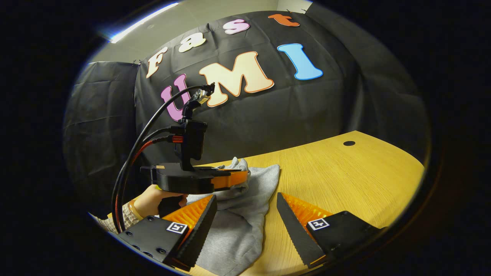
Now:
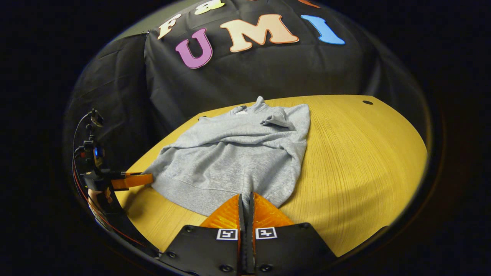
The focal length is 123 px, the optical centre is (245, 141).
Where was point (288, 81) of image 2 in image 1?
[265, 135]
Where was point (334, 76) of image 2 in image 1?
[313, 121]
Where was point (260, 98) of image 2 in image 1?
[235, 158]
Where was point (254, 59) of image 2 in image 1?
[230, 114]
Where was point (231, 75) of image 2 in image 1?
[211, 132]
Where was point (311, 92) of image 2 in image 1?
[290, 144]
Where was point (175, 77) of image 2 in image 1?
[161, 128]
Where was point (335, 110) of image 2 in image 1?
[312, 164]
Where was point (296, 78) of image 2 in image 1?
[273, 131]
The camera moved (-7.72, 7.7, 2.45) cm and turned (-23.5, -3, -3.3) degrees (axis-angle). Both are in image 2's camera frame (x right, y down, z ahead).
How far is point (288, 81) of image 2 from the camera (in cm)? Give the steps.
Same point in image 1: (265, 135)
Lens distortion: too large to triangulate
Depth by eye ≈ 53.4 cm
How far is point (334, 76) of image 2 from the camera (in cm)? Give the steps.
Same point in image 1: (313, 121)
Lens distortion: too large to triangulate
Depth by eye ≈ 42.4 cm
